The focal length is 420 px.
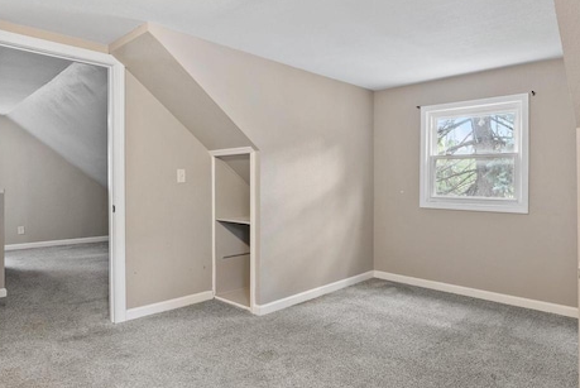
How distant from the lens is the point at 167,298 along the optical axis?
363 centimetres

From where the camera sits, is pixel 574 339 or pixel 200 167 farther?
pixel 200 167

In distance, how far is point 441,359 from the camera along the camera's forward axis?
8.47 feet

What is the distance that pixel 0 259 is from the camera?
3985 mm

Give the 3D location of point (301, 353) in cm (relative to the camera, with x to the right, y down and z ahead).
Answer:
(8, 103, 272)

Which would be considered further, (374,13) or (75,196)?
(75,196)

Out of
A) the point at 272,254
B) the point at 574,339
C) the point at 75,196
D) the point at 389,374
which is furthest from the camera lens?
the point at 75,196

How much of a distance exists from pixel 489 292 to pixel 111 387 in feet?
10.6

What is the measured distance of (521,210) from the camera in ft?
11.9

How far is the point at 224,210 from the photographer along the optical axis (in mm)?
4002

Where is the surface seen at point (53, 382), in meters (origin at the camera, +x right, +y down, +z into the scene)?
(-1.30, 1.04, 2.36)

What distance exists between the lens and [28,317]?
11.5 ft

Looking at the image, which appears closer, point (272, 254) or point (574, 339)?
point (574, 339)

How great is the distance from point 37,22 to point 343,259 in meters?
3.25

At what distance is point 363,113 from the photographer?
15.0ft

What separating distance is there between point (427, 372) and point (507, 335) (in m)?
0.93

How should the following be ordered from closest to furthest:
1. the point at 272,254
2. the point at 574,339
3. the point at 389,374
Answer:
the point at 389,374 → the point at 574,339 → the point at 272,254

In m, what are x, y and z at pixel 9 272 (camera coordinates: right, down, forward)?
(-3.40, 0.95, 5.22)

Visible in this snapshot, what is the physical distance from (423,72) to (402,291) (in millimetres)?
2131

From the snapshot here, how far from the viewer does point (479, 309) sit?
3.57 m

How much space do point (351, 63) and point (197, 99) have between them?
1.36 meters

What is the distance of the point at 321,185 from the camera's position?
409cm

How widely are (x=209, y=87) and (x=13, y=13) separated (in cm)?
126
